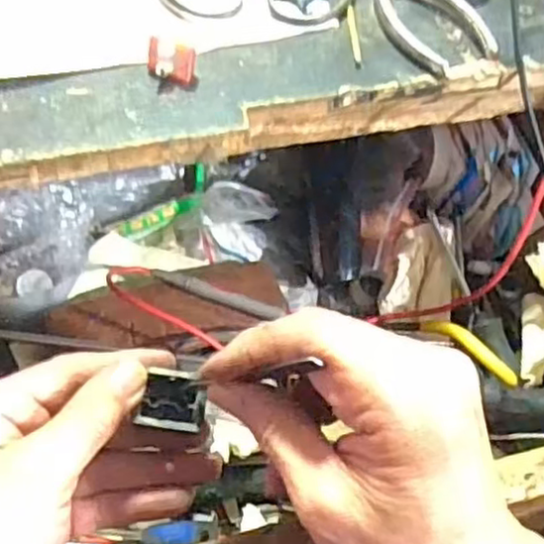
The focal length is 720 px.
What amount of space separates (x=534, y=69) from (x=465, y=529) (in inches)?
9.59

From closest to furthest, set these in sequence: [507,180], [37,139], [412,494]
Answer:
[412,494] < [37,139] < [507,180]

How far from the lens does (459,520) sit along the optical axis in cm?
24.2

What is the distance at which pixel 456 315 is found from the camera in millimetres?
468

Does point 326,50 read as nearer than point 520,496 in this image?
No

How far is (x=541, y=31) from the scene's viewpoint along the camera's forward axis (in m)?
0.396

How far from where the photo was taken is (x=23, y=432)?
285mm

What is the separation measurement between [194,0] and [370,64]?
0.331ft

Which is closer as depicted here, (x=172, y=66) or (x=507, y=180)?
(x=172, y=66)

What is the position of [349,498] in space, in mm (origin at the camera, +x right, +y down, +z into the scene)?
(26, 76, 246)

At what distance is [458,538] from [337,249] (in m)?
0.257

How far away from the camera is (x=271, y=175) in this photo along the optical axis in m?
0.515

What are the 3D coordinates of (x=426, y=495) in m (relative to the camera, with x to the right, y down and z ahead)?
(0.049, 0.071, 0.235)

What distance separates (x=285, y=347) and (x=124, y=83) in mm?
169

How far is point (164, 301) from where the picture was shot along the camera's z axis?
0.445 m

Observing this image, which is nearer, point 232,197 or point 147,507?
point 147,507

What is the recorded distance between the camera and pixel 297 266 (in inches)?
19.63

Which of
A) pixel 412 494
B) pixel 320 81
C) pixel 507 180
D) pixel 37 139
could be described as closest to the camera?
pixel 412 494

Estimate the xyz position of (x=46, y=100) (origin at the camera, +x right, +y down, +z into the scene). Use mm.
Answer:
(-107, -81, 334)

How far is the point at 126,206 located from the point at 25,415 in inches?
8.77

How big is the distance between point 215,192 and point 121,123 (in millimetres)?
145

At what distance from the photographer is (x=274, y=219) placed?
1.648ft

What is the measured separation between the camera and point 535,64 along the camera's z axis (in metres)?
0.377
